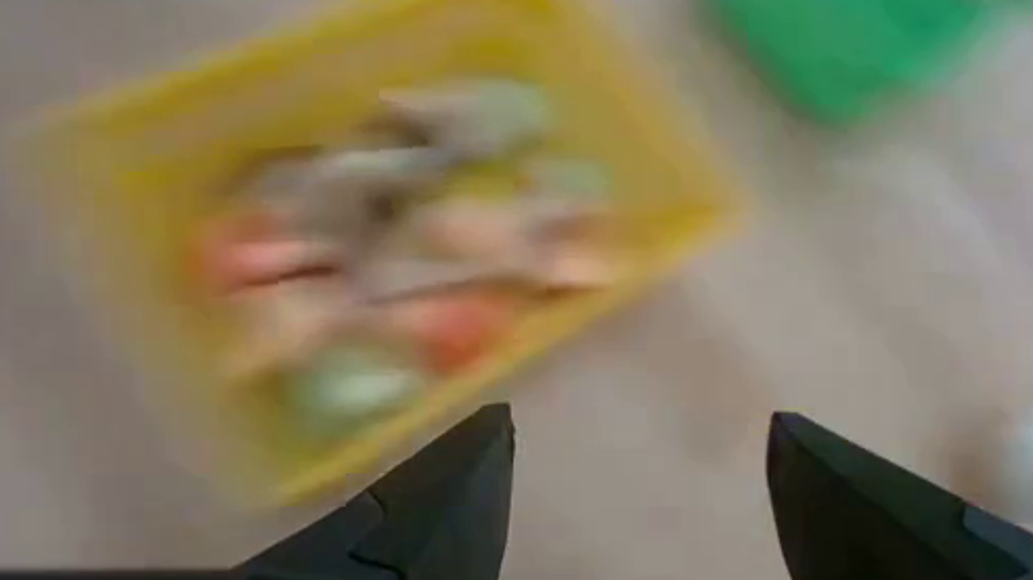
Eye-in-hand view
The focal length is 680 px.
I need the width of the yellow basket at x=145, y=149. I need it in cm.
about 11.3 centimetres
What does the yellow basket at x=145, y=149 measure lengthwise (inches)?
about 7.0 inches
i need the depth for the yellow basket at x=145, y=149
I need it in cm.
about 18.2 centimetres
